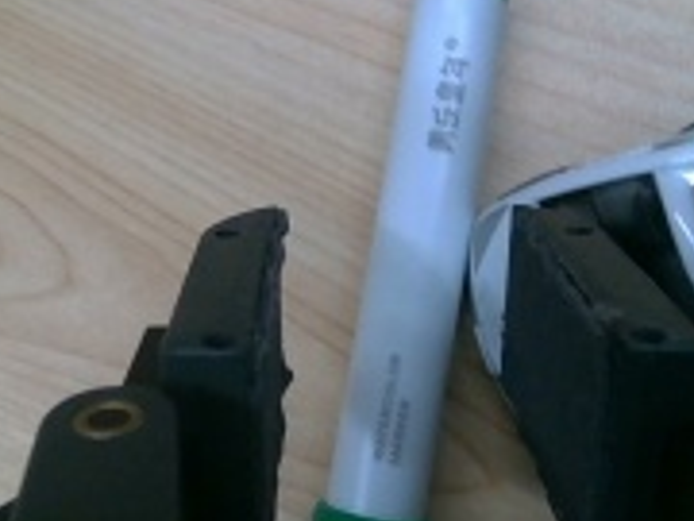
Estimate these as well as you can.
How far is it from the green marker located at (x=426, y=275) over to the surface at (x=117, y=376)? Measure in cm. Answer in JSON.
=> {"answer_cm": 5.4}
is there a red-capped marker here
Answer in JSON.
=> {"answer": false}
How do the surface at (x=341, y=414) and the surface at (x=229, y=449) compare, which is closer to the camera? Answer in JSON.
=> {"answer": "surface at (x=229, y=449)"}
